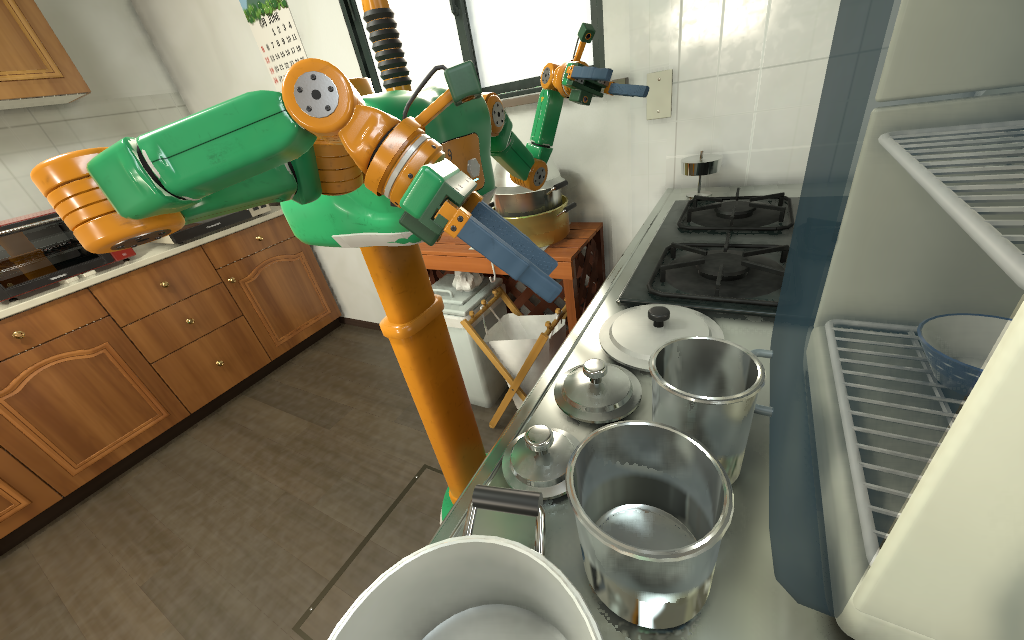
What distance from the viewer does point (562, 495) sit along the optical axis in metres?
0.41

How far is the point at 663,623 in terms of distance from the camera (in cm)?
29.2

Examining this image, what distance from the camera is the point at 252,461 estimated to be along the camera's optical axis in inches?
68.62

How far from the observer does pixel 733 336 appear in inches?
23.03

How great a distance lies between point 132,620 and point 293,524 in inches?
19.19

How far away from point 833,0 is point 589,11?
2.024 feet

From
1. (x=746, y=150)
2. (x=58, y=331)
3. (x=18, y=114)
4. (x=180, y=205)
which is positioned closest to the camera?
(x=180, y=205)

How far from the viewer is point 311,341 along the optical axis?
2566 mm

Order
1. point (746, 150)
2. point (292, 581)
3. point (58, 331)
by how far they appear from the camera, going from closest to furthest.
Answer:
point (746, 150) < point (292, 581) < point (58, 331)

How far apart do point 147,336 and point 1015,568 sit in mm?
2500

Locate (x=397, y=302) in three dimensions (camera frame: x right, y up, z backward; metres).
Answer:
(-0.236, 0.036, -0.802)

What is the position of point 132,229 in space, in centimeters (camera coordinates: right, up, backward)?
(-30.4, 7.3, -31.2)

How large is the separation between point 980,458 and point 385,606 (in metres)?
0.35

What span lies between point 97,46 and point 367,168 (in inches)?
112.76

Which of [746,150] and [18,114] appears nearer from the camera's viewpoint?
[746,150]

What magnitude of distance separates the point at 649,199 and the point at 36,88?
2532 millimetres

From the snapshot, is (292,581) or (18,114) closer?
(292,581)

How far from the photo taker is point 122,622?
1.23m

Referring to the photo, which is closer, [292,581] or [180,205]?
[180,205]

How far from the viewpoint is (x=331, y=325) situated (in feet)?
8.79

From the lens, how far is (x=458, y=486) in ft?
3.59

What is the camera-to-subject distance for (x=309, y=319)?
8.090 ft

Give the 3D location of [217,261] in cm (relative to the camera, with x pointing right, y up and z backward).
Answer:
(-150.9, 30.0, -199.3)
